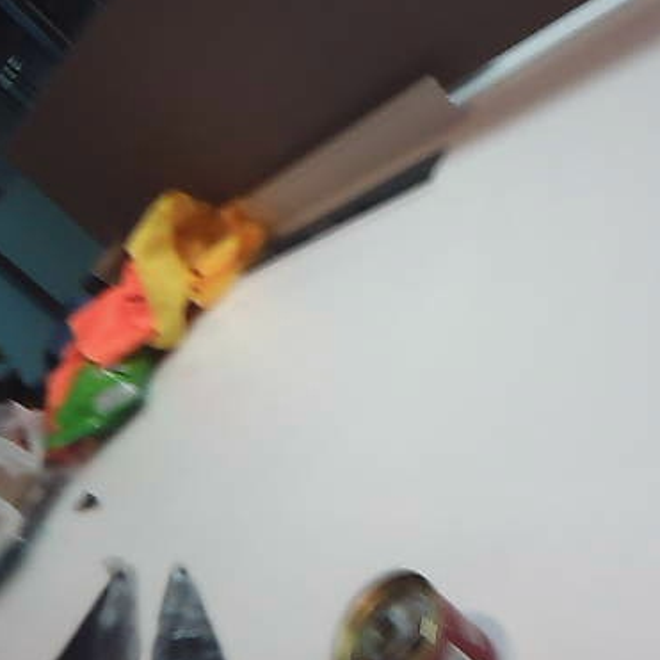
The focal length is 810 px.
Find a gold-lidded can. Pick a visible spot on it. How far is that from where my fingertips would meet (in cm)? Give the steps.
Where the fingertips would meet: at (155, 581), depth ≈ 9.6 cm
Gold-lidded can: at (404, 641), depth ≈ 30.7 cm
Forward = object depth - fingertip depth = 30.7 - 9.6 = 21.1 cm
Right of the fingertips ≈ 7.5 cm
Down from the fingertips ≈ 10.5 cm
Total distance = √(forward² + right² + down²) = √(21.1² + 7.5² + 10.5²) = 24.7 cm
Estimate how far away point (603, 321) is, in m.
0.406
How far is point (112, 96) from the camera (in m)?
1.070
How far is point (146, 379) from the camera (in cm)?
100.9
